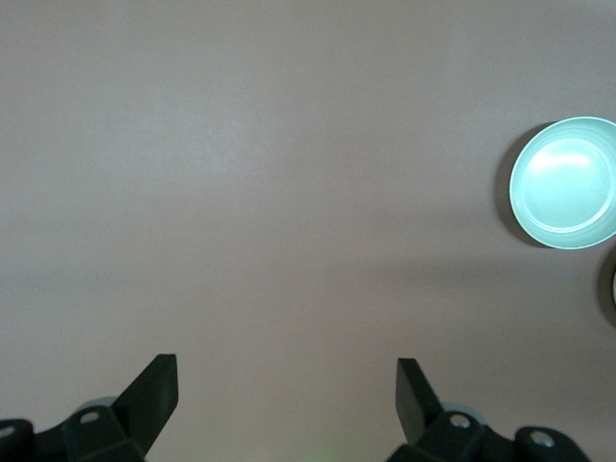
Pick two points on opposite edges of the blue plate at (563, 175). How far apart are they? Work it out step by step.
Real size ≈ 19.4 cm
Opposite edges: (562, 120), (562, 248)
Apparent size = 248 - 120 = 128 px
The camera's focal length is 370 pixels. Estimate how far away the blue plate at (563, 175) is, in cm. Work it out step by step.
Depth = focal length · real size / apparent size = 370 · 19.4 / 128 = 56.1 cm
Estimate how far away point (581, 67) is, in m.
0.553
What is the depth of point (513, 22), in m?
0.546
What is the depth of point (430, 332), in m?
0.632
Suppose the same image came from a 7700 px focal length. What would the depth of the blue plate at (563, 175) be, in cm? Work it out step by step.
Depth = focal length · real size / apparent size = 7700 · 19.4 / 128 = 1167.0 cm
